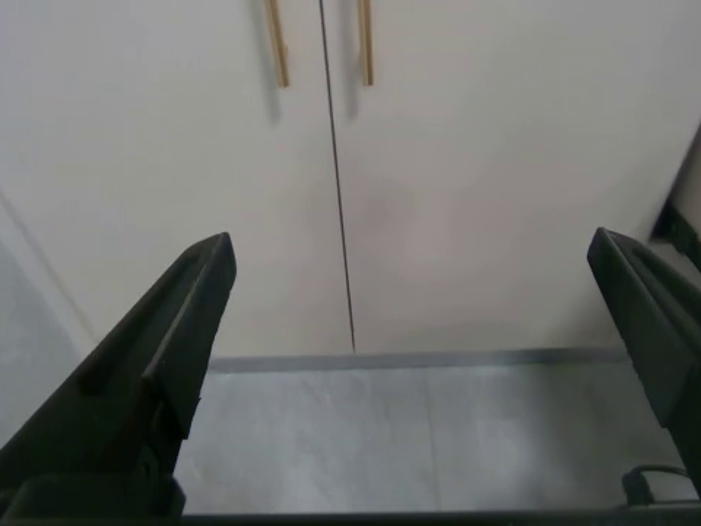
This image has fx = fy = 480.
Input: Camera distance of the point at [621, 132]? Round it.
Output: 21 in
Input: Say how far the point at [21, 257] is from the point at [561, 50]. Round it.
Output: 28 in
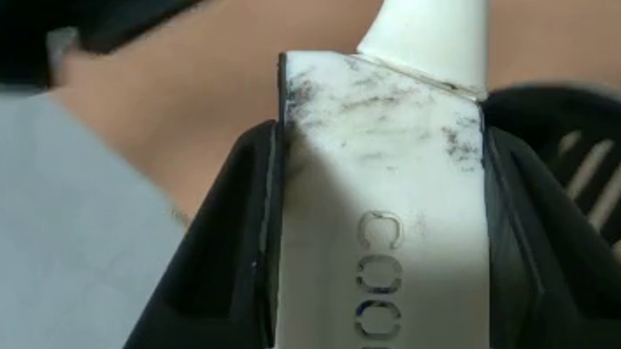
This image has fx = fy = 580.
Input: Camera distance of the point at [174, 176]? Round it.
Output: 28 in
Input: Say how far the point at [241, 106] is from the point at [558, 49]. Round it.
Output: 15 in
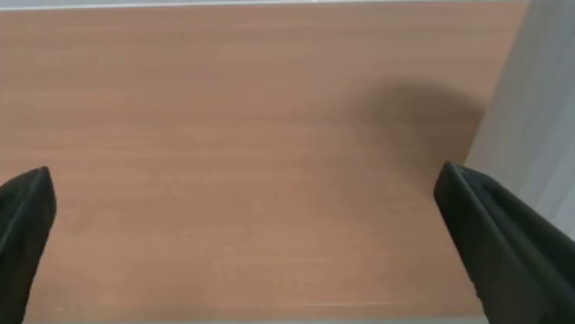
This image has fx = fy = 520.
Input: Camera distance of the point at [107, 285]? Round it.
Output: 14 in
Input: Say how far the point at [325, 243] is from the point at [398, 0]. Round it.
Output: 23 in
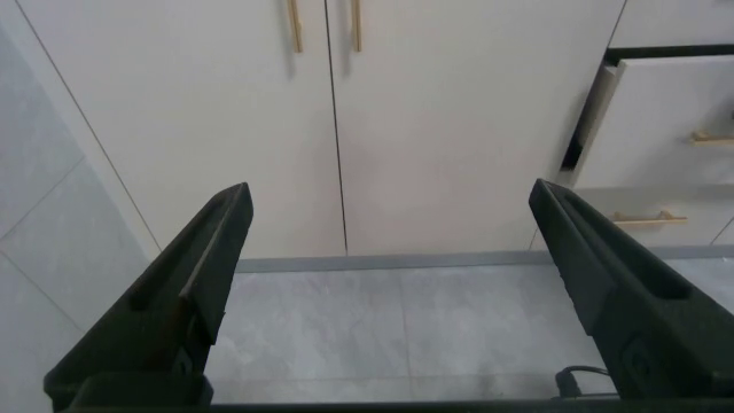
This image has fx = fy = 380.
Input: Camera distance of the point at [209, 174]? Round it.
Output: 27 in
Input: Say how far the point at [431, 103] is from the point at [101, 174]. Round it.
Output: 24 in
